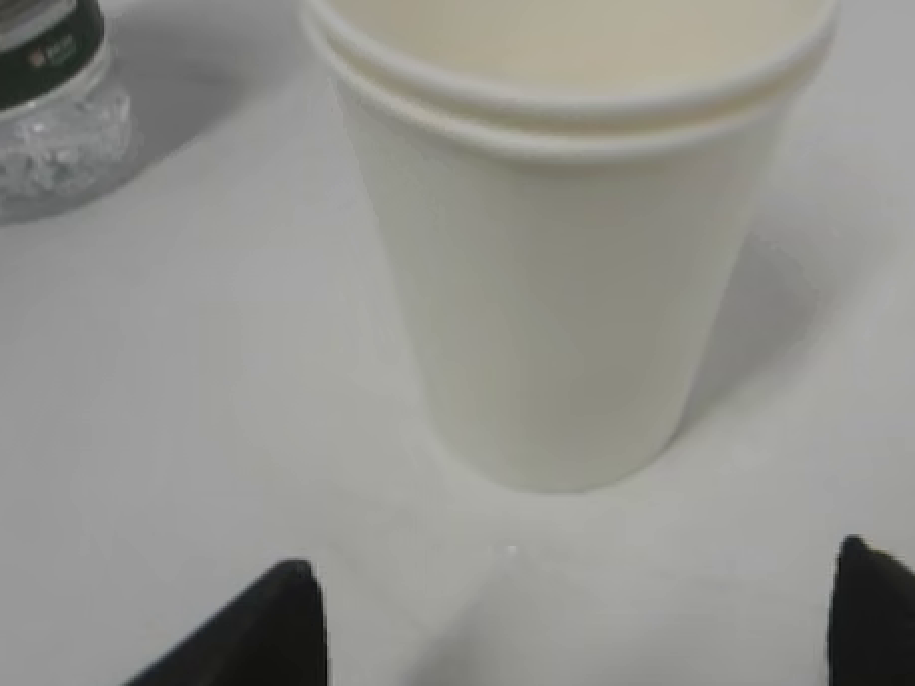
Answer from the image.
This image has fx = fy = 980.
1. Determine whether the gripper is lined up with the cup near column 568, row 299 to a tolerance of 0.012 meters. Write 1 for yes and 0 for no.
0
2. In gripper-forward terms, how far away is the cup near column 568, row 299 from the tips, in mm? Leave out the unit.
39
